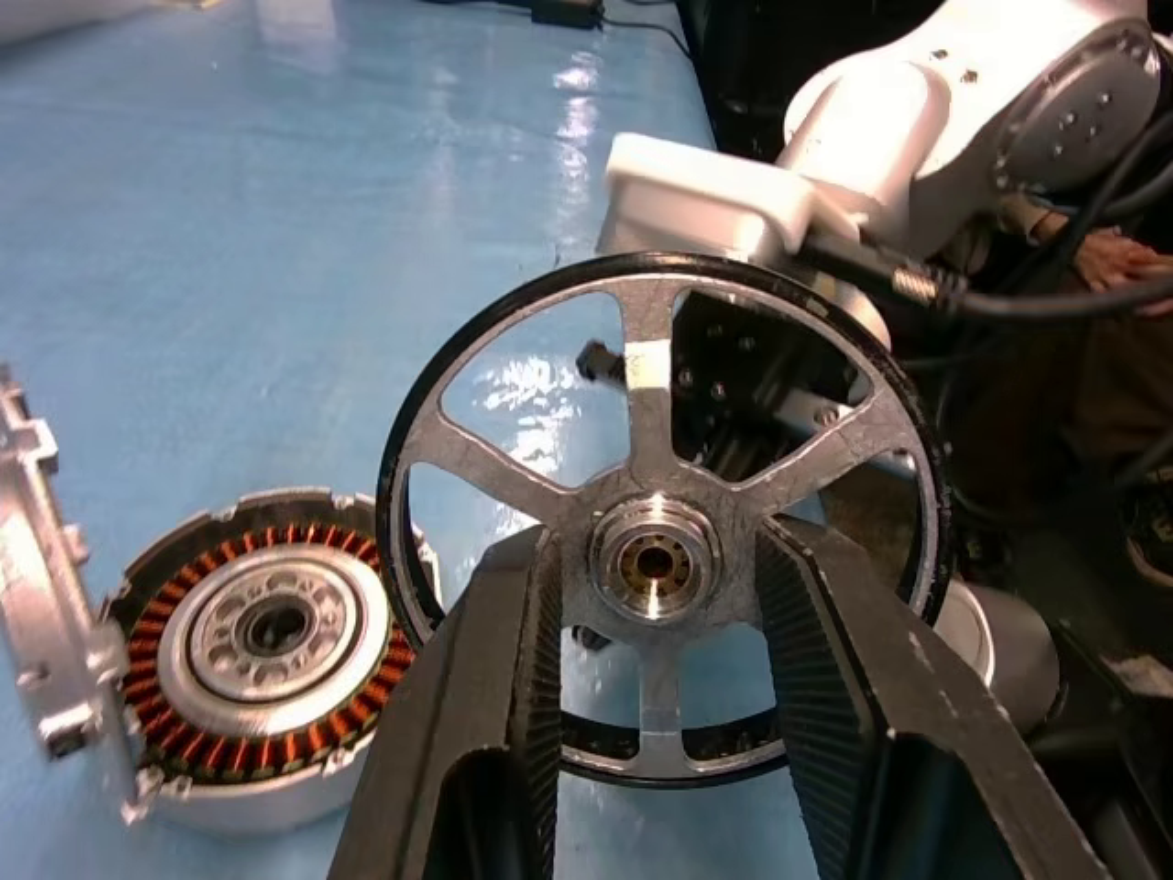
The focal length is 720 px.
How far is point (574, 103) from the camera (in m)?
0.531
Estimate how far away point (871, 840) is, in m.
0.065
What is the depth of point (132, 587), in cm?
18.6
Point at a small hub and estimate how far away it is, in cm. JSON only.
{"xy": [653, 549], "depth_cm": 10.1}
